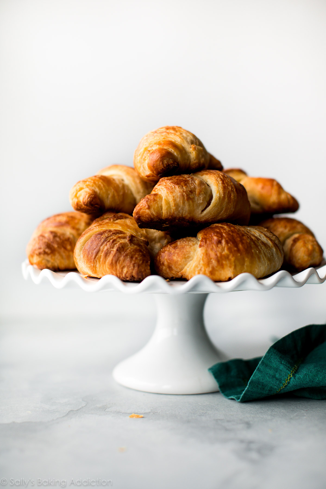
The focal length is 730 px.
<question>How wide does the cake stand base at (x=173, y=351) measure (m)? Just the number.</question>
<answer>0.112</answer>
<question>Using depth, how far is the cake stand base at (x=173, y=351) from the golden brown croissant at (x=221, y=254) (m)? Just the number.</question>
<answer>0.153</answer>
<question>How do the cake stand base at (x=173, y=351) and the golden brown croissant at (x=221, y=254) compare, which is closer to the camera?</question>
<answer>golden brown croissant</answer>
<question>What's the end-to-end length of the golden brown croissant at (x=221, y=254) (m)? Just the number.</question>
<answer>0.110</answer>
